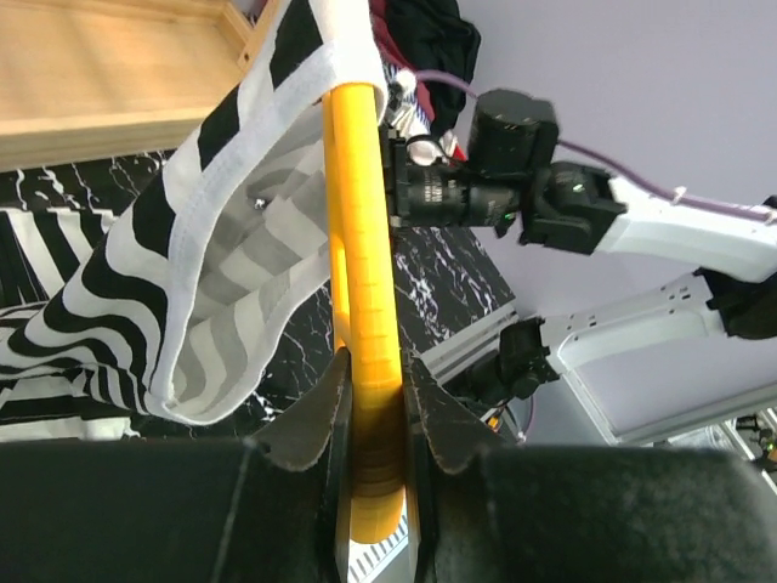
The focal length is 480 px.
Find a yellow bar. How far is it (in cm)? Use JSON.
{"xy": [379, 415], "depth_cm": 11.2}
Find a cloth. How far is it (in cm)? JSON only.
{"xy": [430, 33], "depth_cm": 77.7}
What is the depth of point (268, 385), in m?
0.517
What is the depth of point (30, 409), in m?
0.372
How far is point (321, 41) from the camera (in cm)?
11.6
